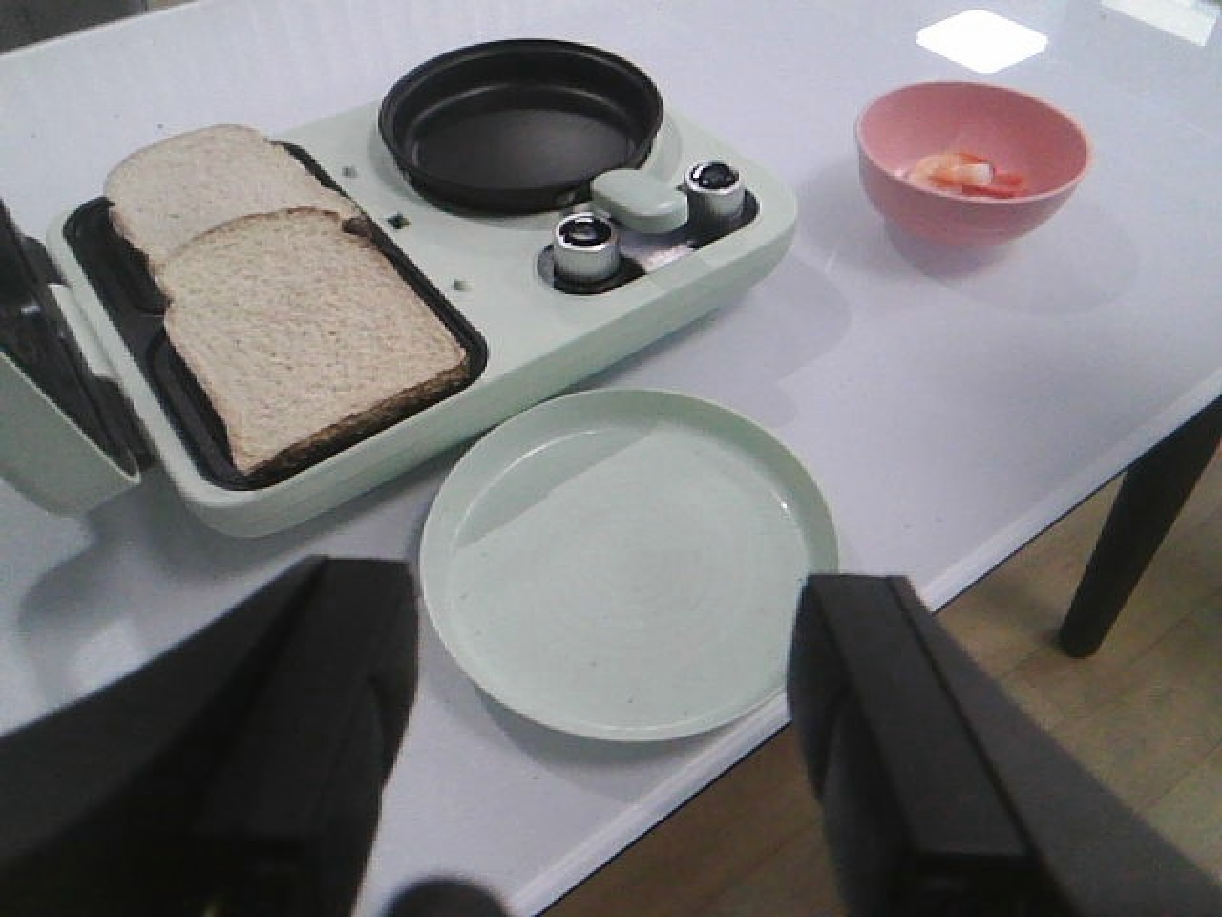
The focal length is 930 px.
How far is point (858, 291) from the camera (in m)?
0.556
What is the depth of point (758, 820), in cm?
111.0
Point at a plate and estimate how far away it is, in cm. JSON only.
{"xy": [621, 545], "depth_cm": 43.1}
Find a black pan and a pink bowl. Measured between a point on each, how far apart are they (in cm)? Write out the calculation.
Black pan: at (499, 125), depth: about 58.3 cm
Pink bowl: at (1012, 128), depth: about 59.3 cm
Difference in the image plane: about 32.2 cm
Depth difference = 59.3 - 58.3 = 1.0 cm
Total distance = sqrt(difference in the image plane^2 + depth difference^2) = sqrt(32.2^2 + 1.0^2) = 32.2 cm
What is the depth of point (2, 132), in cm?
68.6
